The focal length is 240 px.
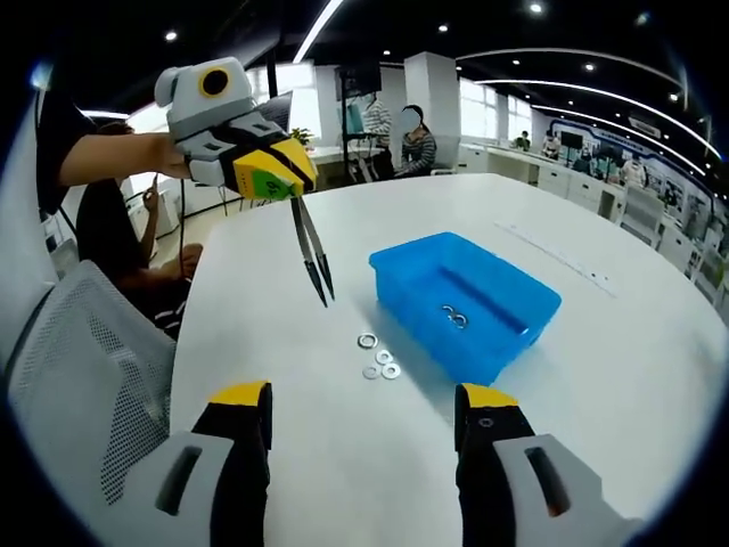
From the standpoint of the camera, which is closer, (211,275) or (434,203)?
(211,275)

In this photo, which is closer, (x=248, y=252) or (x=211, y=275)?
(x=211, y=275)

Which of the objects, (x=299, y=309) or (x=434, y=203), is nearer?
(x=299, y=309)

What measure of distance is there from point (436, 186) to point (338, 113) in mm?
1482

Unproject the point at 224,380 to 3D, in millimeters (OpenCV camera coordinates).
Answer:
(-131, 95, 182)

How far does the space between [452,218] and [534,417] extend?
1.360ft

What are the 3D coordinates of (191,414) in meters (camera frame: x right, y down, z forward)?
(-0.155, 0.121, 0.146)

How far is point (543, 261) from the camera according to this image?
317mm

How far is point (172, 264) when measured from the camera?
60.5 centimetres

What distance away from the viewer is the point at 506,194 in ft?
2.158

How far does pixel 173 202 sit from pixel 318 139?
2828mm

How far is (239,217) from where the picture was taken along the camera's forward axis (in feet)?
1.931

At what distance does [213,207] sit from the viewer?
3.497 m

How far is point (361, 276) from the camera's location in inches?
12.25

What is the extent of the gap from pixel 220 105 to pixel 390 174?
241.6 cm

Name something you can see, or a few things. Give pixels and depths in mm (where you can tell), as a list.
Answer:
- container [507, 331]: 210 mm
- tweezers [313, 260]
- mesh chair [80, 377]
- table washers [383, 357]: 204 mm

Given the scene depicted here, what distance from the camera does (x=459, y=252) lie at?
279 millimetres

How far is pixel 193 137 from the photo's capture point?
5.30 inches
